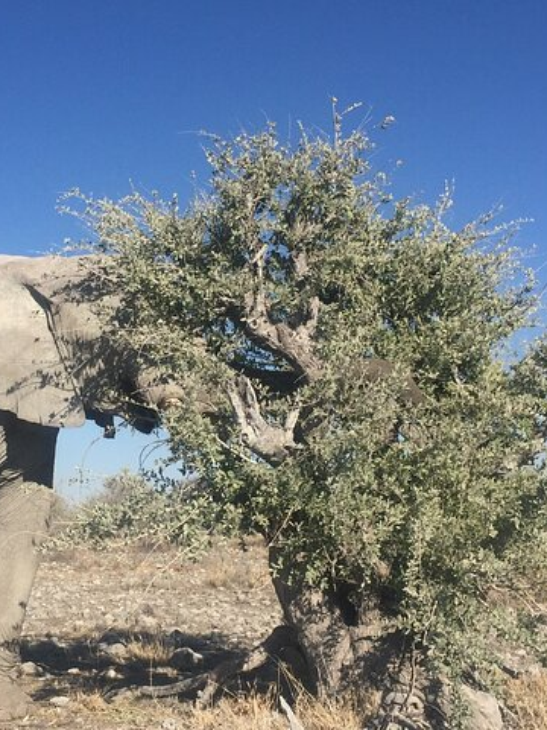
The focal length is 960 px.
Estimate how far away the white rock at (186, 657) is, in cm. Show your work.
Edge pixels: (169, 657), (204, 660)
Physical size ~ 35.7 cm
Apparent size = sqrt((204 - 169)**2 + (660 - 657)**2) = 35 px
Depth = focal length * physical size / apparent size = 960 * 35.7 / 35 = 979.2 cm
